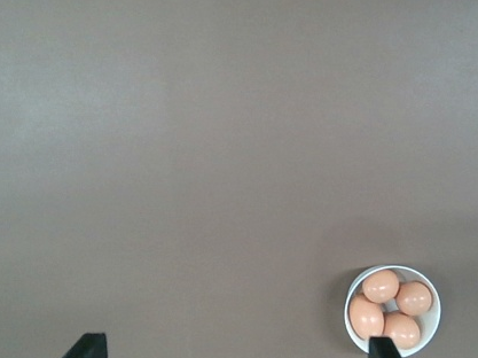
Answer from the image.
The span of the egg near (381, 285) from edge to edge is 4.4 centimeters.
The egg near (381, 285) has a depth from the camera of 53.5 centimeters.
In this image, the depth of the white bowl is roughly 54.6 centimeters.
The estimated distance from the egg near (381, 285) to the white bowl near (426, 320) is 7.7 centimeters.
